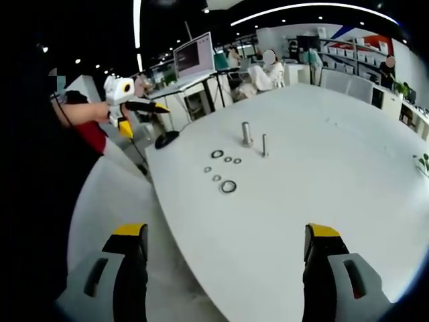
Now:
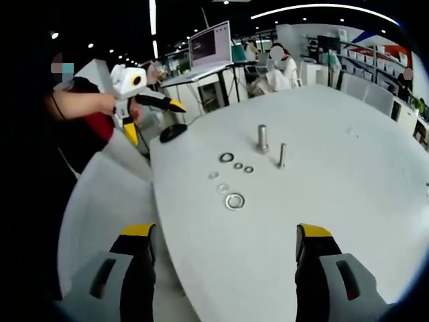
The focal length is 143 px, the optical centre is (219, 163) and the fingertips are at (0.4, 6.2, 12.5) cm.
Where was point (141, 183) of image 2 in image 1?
[143, 185]
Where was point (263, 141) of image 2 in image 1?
[247, 136]
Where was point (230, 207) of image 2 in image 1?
[224, 192]
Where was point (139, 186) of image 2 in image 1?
[141, 187]
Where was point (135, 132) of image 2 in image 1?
[130, 136]
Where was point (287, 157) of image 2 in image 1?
[270, 147]
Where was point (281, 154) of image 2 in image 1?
[264, 144]
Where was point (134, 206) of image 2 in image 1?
[138, 206]
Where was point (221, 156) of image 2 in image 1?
[212, 153]
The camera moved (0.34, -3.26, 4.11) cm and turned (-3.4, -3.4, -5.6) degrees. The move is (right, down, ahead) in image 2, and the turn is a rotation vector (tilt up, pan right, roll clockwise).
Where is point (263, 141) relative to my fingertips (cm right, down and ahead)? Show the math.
In image 1: (247, 136)
Lens distortion: small
Corrected for the turn = (247, 136) rotated by (3.4, 3.4, 5.6) degrees = (259, 130)
Parallax in y = 130 - 141 = -11 px
Pixels from centre = 130 - 163 = -33 px
Depth = (focal length × move down - pixels from centre × move ahead) / parallax = (143 × (-3.26) - (-33) × 4.11) / (-11) = (-466.18 - (-135.63)) / (-11) = -330.55 / (-11) = 30.1 cm
Right of the camera ≈ 9.6 cm
Down from the camera ≈ -5.0 cm
Offset = (right, down, depth) - fingertips = (9.6, -5.0, 30.1) - (0.4, 6.2, 12.5) = (9.2, -11.2, 17.6) cm
Is that point where the fingertips would close? no
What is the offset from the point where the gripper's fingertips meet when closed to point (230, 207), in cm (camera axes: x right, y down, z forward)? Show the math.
In image 1: (224, 192)
Lens distortion: small
Corrected for the turn = (224, 192) rotated by (3.4, 3.4, 5.6) degrees = (230, 184)
Parallax in y = 184 - 207 = -23 px
Pixels from centre = 184 - 163 = 21 px
Depth = (focal length × move down - pixels from centre × move ahead) / parallax = (143 × (-3.26) - 21 × 4.11) / (-23) = (-466.18 - 86.31) / (-23) = -552.49 / (-23) = 24.0 cm
Right of the camera ≈ 1.9 cm
Down from the camera ≈ 7.6 cm
Offset = (right, down, depth) - fingertips = (1.9, 7.6, 24.0) - (0.4, 6.2, 12.5) = (1.5, 1.4, 11.5) cm
Is that point where the fingertips would close? no
